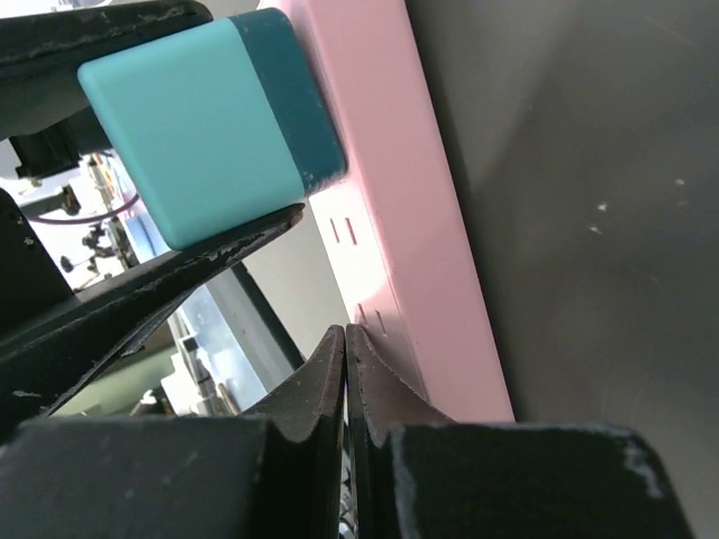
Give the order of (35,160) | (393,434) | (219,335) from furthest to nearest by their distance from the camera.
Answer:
(219,335) → (35,160) → (393,434)

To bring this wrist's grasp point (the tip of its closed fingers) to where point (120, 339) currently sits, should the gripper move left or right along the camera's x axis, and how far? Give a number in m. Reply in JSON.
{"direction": "left", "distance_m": 0.046}

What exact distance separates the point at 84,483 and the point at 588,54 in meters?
0.097

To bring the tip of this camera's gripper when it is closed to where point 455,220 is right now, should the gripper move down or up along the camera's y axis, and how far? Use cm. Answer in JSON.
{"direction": "up", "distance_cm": 3.4}

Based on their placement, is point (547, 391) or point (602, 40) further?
point (547, 391)

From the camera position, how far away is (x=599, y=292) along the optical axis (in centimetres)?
9.8

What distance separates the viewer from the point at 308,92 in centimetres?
9.7

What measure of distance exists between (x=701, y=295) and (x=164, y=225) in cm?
10.5

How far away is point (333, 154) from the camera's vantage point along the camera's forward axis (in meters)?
0.102

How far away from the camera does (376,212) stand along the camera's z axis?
107mm

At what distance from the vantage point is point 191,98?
3.43 inches

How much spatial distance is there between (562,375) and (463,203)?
0.176 ft

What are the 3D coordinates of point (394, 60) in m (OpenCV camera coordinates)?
(0.009, -0.051, 0.105)

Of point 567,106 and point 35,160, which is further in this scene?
point 35,160

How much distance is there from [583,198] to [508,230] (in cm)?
2.3

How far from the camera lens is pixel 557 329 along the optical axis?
0.113 metres

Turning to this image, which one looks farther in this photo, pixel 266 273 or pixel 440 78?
pixel 266 273

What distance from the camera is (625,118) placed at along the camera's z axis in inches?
3.14

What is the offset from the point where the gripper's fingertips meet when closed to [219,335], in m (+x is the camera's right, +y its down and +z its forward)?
(-0.182, 0.062, 0.435)

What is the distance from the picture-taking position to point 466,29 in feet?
0.329

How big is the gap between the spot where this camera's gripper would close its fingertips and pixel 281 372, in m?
0.255

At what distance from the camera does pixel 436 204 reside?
0.114m

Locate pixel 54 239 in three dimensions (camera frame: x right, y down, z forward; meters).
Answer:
(-2.303, -0.253, 3.288)

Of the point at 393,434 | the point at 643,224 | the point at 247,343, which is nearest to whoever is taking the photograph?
the point at 393,434

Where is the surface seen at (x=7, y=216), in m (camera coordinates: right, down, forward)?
(-0.101, -0.016, 0.125)

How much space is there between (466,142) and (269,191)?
0.175ft
